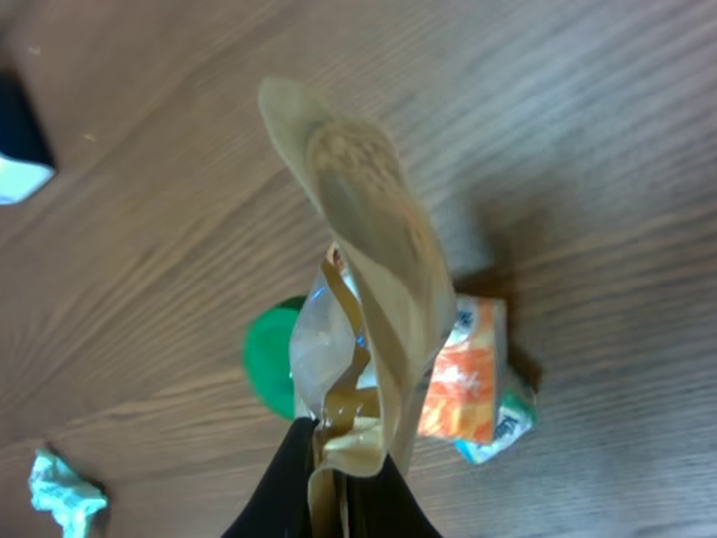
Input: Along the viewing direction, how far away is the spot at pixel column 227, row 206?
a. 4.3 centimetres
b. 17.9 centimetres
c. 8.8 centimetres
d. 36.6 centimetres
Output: d
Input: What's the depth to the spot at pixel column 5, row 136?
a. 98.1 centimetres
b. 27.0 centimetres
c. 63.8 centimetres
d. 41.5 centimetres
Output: d
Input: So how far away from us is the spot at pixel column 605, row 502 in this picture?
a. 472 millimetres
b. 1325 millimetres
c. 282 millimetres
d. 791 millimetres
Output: c
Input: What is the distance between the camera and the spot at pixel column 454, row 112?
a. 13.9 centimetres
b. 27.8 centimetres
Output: b
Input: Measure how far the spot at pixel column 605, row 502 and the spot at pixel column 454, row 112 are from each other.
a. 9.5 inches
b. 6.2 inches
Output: a
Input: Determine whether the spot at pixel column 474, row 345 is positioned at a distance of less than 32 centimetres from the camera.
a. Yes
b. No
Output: a
